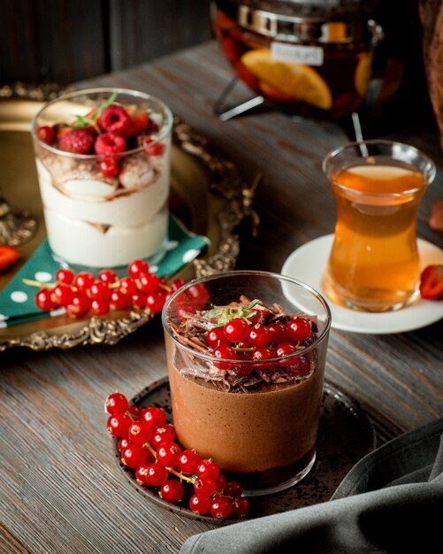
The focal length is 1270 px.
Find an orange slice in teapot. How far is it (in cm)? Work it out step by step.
Location: (289, 78)
Opposite edges: (243, 54), (332, 101)
Size in the image = √((332 - 243)² + (101 - 54)²) = 101 px
True size ≈ 6.8 cm
Distance from the camera = focal length · true size / size in the image = 1270 · 6.8 / 101 = 85.5 cm
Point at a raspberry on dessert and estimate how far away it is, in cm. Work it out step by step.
Location: (76, 142)
Opposite edges: (58, 142), (93, 141)
Size in the image = √((93 - 58)² + (142 - 141)²) = 35 px
True size ≈ 2.0 cm
Distance from the camera = focal length · true size / size in the image = 1270 · 2.0 / 35 = 72.6 cm
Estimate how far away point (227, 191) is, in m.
0.841
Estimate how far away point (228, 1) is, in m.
0.870
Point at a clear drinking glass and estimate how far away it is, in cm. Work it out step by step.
Location: (248, 389)
Opposite edges: (230, 273), (265, 492)
Size in the image = √((265 - 230)² + (492 - 273)²) = 222 px
True size ≈ 10.5 cm
Distance from the camera = focal length · true size / size in the image = 1270 · 10.5 / 222 = 60.1 cm
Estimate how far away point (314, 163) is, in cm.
91.0
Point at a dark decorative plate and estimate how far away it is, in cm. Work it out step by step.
Location: (325, 473)
Opposite edges: (117, 462), (375, 446)
Size in the image = √((375 - 117)² + (462 - 446)²) = 258 px
True size ≈ 13.0 cm
Distance from the camera = focal length · true size / size in the image = 1270 · 13.0 / 258 = 64.0 cm
